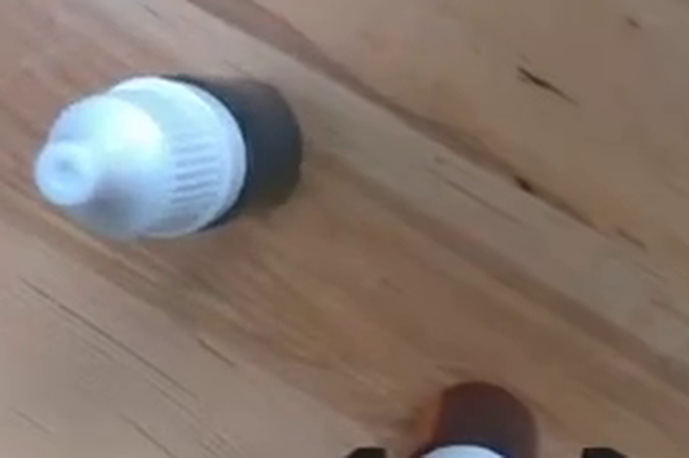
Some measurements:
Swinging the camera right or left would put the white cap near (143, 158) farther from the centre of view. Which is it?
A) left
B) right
B
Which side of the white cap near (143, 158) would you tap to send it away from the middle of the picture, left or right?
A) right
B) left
A
